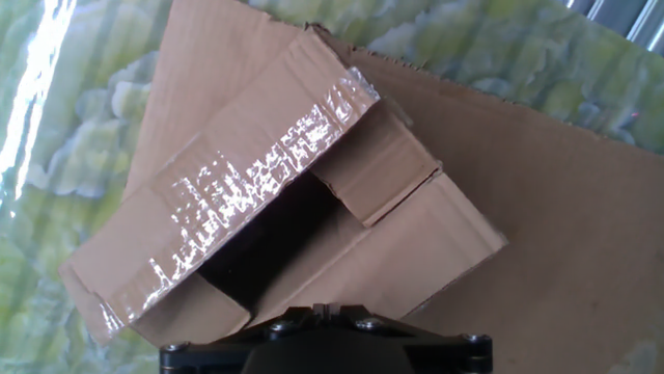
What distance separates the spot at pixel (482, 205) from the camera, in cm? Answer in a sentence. The distance from the camera to the spot at pixel (482, 205) is 41.7 cm.
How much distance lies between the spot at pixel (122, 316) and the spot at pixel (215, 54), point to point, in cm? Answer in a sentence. The distance separating the spot at pixel (122, 316) and the spot at pixel (215, 54) is roughly 21.8 cm.
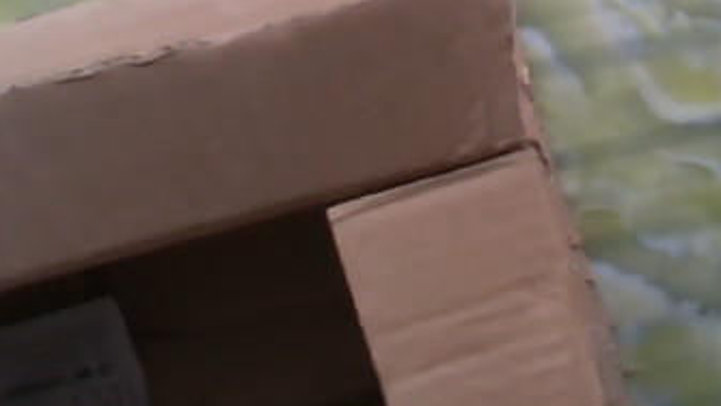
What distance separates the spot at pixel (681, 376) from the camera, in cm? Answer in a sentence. The distance from the camera to the spot at pixel (681, 376) is 41.6 cm.
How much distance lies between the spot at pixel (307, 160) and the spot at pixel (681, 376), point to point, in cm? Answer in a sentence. The distance separating the spot at pixel (307, 160) and the spot at pixel (681, 376) is roughly 26.6 cm.
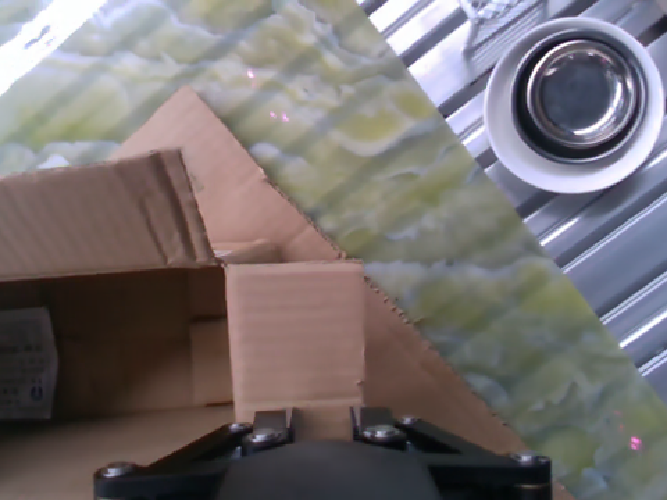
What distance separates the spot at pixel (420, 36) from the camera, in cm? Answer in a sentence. The distance from the camera to the spot at pixel (420, 36) is 38.8 cm.
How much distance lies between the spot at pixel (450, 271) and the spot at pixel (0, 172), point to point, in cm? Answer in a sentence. The distance separating the spot at pixel (450, 271) and the spot at pixel (0, 172) is roughly 30.2 cm.
